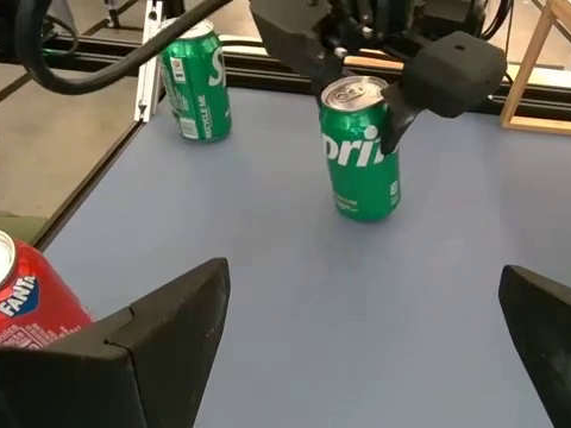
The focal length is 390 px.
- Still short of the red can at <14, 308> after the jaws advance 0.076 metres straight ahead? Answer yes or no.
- No
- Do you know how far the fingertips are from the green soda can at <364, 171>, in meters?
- I estimate 0.237 metres.
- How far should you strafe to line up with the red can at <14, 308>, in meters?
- Around 0.158 metres to the left.
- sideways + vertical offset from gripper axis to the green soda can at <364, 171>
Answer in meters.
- Move the gripper 0.017 metres to the right and 0.027 metres down.
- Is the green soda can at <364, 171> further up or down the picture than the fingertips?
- The green soda can at <364, 171> is further up in the picture.
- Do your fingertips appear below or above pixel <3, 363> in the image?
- In the image, the fingertips are above pixel <3, 363>.
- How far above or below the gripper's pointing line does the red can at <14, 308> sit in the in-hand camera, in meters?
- Moving 0.047 metres down aligns it.
